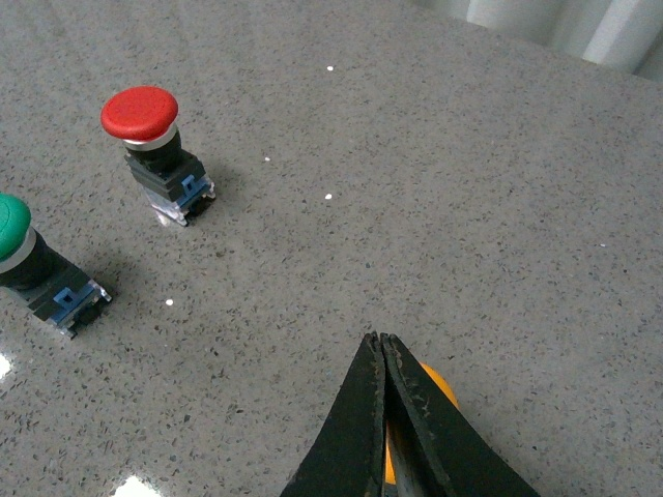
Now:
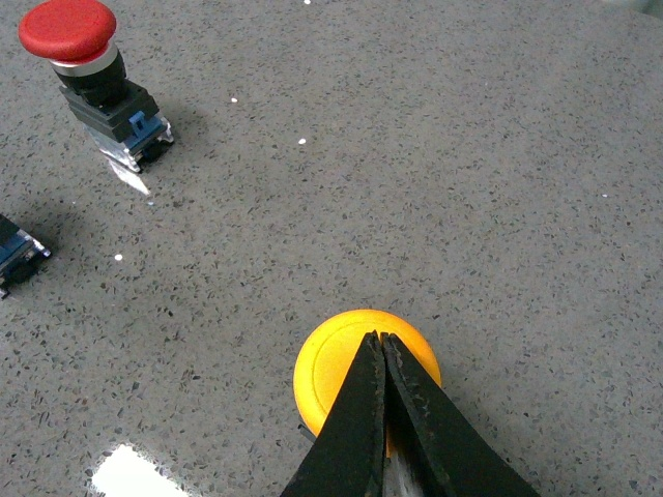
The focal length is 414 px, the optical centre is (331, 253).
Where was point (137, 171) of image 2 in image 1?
[184, 224]
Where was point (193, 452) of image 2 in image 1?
[238, 479]
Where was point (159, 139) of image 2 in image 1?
[203, 196]
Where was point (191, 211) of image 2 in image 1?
[231, 261]
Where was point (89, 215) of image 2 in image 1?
[143, 264]
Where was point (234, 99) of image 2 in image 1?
[267, 158]
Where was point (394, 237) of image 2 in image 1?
[412, 284]
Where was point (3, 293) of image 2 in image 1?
[72, 334]
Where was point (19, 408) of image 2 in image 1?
[87, 437]
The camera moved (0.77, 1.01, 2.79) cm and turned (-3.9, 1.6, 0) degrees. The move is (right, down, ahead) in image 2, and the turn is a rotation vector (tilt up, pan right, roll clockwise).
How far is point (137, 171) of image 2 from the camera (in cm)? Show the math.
Same point in image 1: (184, 224)
Lens distortion: small
Corrected for the turn = (184, 224) rotated by (3.9, -1.6, 0) degrees = (170, 195)
Parallax in x = 170 - 137 = 33 px
Pixels from centre = 170 - 331 = -161 px
Depth = (focal length * move right - pixels from centre * move ahead) / parallax = (414 * 0.77 - (-161) * 2.79) / 33 = (318.78 - (-449.19)) / 33 = 767.97 / 33 = 23.3 cm
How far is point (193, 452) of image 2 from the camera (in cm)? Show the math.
Same point in image 1: (238, 479)
Lens distortion: small
Corrected for the turn = (238, 479) rotated by (3.9, -1.6, 0) degrees = (229, 445)
Parallax in x = 229 - 193 = 36 px
Pixels from centre = 229 - 331 = -102 px
Depth = (focal length * move right - pixels from centre * move ahead) / parallax = (414 * 0.77 - (-102) * 2.79) / 36 = (318.78 - (-284.58)) / 36 = 603.36 / 36 = 16.8 cm
